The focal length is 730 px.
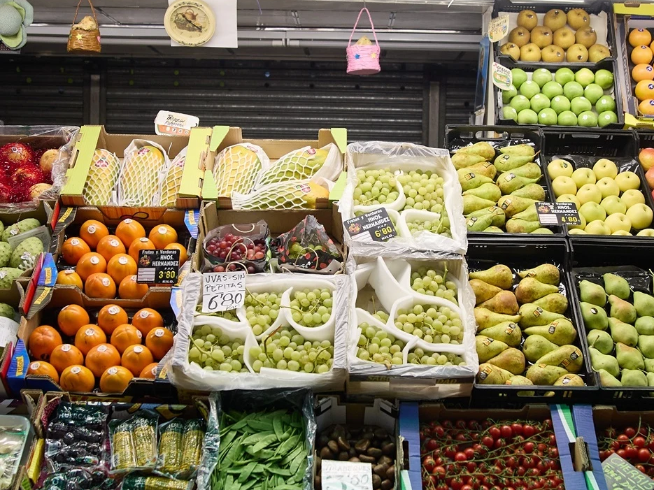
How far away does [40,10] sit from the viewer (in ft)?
20.4

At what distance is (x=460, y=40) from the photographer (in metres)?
6.21

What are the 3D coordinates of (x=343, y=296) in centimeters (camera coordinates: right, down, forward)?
(7, 22, 310)

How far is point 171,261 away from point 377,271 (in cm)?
96

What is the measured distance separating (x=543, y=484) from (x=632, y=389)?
58 centimetres

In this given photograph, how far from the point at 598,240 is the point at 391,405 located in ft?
4.41

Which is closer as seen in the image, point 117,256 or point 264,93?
point 117,256

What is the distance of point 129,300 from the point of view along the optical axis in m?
3.39

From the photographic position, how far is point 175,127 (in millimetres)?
4155

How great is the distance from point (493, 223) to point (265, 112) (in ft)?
13.3

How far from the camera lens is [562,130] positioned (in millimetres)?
4029

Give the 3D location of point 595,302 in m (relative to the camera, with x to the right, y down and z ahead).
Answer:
(1.26, 0.27, 3.38)

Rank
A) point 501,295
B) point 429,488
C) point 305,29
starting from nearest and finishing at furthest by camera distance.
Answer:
point 429,488 < point 501,295 < point 305,29

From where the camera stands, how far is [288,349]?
298cm

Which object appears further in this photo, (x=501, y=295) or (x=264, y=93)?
(x=264, y=93)

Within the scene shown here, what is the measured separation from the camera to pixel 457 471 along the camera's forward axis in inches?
112

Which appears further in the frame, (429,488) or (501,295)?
(501,295)

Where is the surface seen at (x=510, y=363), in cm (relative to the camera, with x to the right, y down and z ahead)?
(79, 51, 311)

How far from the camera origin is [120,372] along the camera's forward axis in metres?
3.10

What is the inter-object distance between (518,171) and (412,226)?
0.90 m

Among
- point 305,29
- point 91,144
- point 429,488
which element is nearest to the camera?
point 429,488

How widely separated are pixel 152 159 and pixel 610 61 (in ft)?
10.2

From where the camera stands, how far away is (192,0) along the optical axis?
468cm
